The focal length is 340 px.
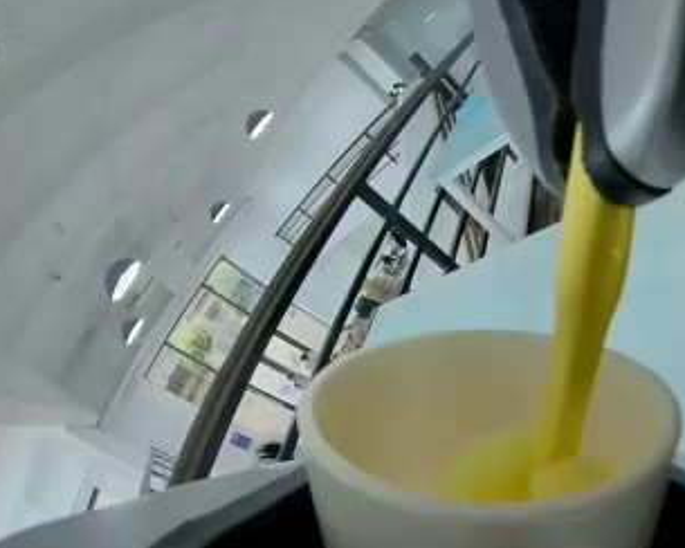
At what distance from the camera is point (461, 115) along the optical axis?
1593 mm

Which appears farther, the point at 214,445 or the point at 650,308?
the point at 214,445

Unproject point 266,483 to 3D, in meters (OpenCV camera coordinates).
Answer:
(-0.031, 0.070, 0.110)

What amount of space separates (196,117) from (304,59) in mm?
1967

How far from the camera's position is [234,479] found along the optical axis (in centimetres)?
11.3

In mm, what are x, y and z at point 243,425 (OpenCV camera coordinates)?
(-2125, 2951, 6820)

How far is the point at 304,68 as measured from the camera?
5.283 metres

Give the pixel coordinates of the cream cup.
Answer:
[427,459]

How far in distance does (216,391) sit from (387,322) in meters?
0.448

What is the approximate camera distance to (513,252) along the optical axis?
56.5 cm

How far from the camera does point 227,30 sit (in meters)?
4.559

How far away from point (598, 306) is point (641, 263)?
16.10 inches

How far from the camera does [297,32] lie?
4.826 meters

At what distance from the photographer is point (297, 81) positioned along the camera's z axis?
5465mm

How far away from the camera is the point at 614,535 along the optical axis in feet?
0.157

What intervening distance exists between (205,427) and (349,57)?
5.914m
